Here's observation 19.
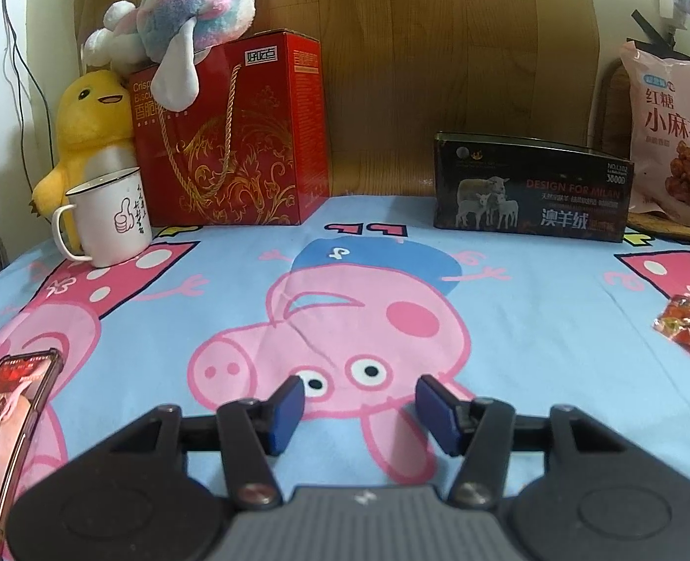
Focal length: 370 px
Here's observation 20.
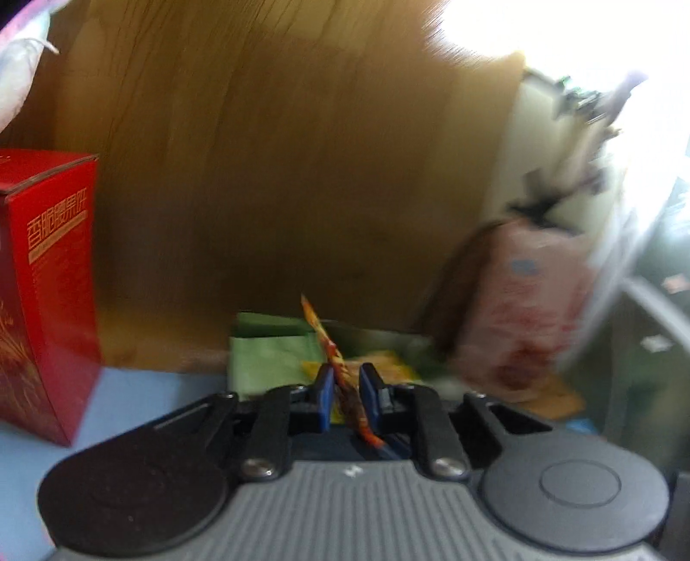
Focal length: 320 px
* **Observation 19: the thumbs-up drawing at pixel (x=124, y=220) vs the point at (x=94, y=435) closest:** The point at (x=94, y=435)
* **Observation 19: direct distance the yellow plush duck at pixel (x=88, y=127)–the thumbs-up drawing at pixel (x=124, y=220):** 0.128 m
